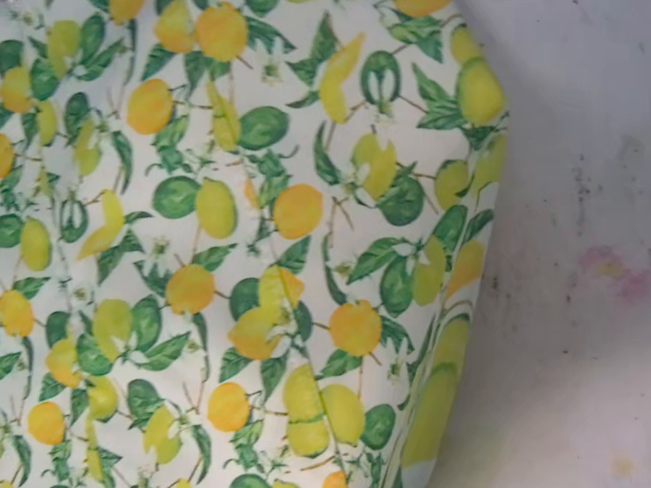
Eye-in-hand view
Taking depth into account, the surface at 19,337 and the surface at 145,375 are 0.08 m apart.
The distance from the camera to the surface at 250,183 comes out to 0.23 m.
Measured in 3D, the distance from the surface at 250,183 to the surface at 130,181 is 0.06 m.
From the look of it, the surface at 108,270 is 0.25 m from the camera.
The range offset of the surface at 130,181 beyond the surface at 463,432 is 0.06 m.
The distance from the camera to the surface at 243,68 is 0.24 m.
